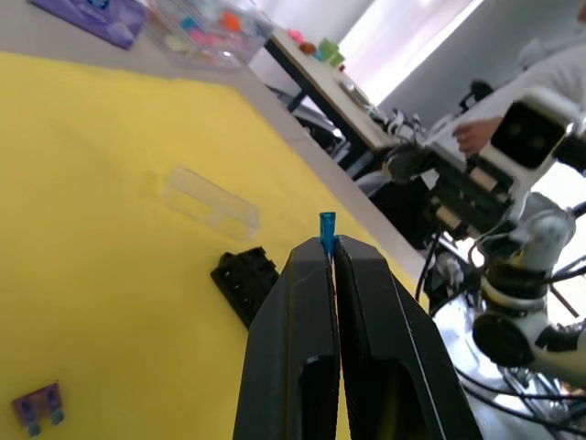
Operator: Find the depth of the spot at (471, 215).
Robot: about 263mm
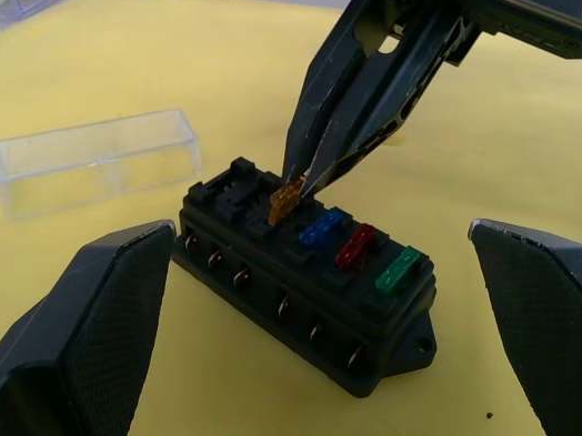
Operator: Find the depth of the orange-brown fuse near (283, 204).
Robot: about 144mm
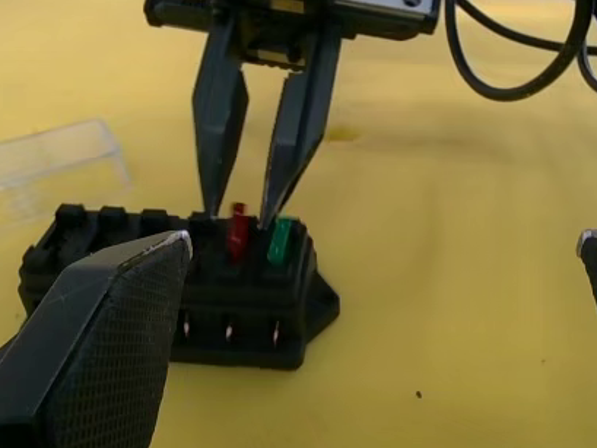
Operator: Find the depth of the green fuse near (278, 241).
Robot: about 177mm
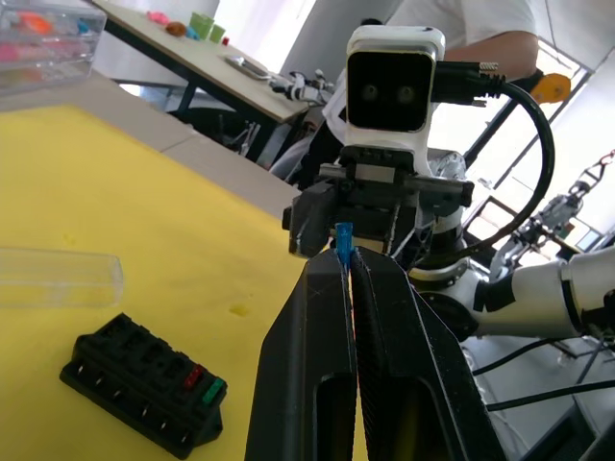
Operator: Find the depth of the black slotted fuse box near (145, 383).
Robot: about 216mm
